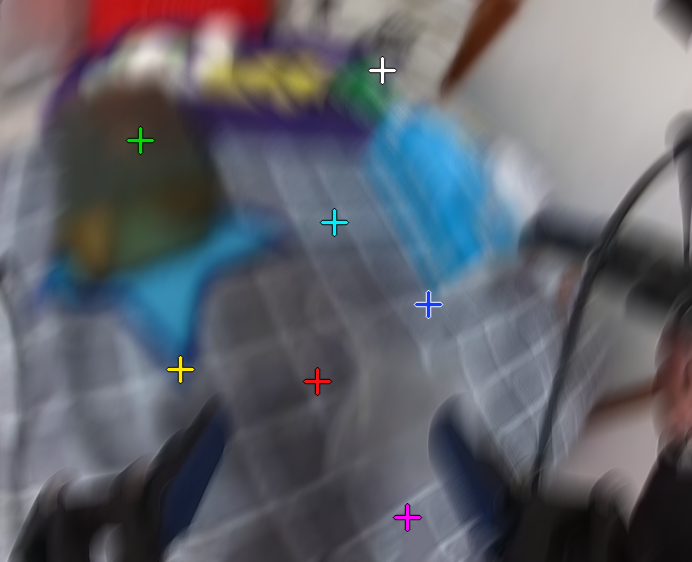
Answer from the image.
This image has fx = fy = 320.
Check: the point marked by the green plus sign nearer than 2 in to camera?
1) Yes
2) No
2
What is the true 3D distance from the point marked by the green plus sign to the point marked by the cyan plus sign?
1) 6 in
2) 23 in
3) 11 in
1
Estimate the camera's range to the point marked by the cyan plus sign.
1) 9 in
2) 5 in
1
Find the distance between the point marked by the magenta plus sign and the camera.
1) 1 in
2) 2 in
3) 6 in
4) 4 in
3
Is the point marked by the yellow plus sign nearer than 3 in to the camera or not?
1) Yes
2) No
2
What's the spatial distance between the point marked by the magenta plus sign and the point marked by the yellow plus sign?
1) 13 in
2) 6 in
2
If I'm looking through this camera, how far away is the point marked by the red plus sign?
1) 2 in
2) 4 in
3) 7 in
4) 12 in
3
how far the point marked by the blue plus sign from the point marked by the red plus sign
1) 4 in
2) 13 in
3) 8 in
1
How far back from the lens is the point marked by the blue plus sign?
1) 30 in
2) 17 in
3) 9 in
3
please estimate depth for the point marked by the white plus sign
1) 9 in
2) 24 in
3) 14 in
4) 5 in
3
